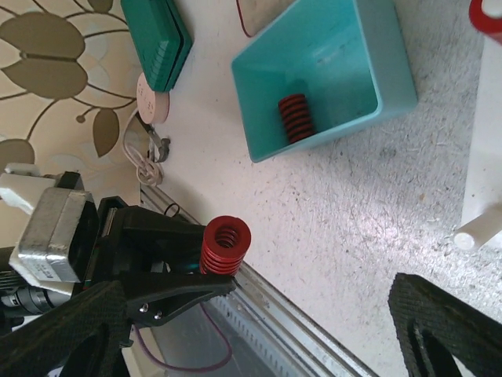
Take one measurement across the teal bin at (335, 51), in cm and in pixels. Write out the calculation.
Physical size ≈ 15.1 cm
Edge pixels: (237, 91), (403, 47)
Size in pixels = sqrt((403 - 237)^2 + (91 - 47)^2) = 172 px
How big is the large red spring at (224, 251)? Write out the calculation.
Physical size ≈ 3.8 cm
Edge pixels: (221, 274), (230, 216)
Size in pixels = sqrt((230 - 221)^2 + (274 - 216)^2) = 59 px
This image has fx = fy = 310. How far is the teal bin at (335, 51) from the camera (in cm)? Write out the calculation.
Depth = focal length * physical size / size in pixels = 310 * 15.1 / 172 = 27.2 cm
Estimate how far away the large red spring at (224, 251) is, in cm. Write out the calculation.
Depth = focal length * physical size / size in pixels = 310 * 3.8 / 59 = 20.0 cm
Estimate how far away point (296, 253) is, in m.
0.371
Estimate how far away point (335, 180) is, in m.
0.315
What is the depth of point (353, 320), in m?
0.319
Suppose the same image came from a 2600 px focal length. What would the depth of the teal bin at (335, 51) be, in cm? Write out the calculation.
Depth = focal length * physical size / size in pixels = 2600 * 15.1 / 172 = 228.3 cm
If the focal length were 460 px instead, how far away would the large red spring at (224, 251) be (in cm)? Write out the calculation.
Depth = focal length * physical size / size in pixels = 460 * 3.8 / 59 = 29.6 cm
